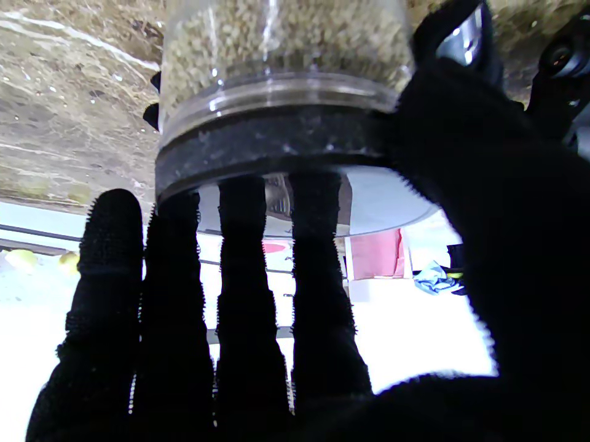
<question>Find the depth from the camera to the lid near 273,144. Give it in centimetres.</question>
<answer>Approximately 6.8cm.</answer>
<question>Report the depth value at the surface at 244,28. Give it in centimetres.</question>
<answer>Approximately 7.6cm.</answer>
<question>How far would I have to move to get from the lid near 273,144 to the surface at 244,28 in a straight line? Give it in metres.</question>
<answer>Approximately 0.030m.</answer>
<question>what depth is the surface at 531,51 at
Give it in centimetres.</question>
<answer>Approximately 19.2cm.</answer>
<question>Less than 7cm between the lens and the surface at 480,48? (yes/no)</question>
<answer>No.</answer>
